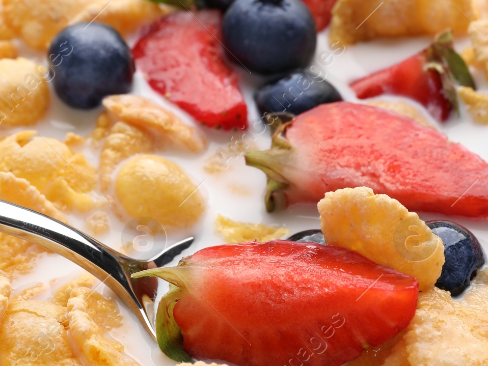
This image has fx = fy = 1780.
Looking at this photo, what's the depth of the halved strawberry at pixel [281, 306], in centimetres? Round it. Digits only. 24
